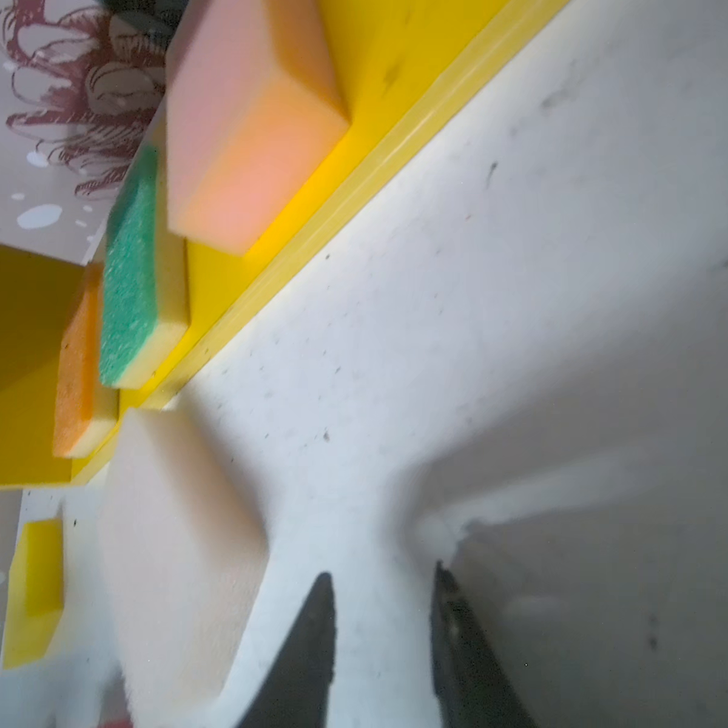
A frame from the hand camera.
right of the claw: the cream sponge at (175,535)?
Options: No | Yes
No

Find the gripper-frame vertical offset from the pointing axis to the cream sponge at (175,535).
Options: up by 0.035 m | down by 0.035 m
down by 0.035 m

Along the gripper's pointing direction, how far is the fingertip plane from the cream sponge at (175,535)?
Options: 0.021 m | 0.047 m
0.047 m

